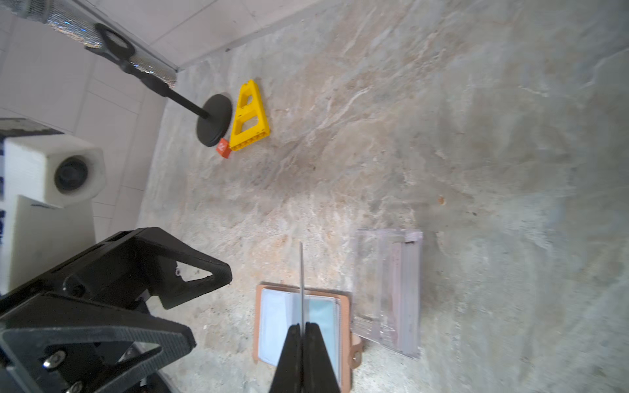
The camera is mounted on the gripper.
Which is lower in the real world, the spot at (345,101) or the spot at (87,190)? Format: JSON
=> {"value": "spot at (345,101)"}
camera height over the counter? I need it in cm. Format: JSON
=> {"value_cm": 28.9}
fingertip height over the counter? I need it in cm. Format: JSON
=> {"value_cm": 20.1}
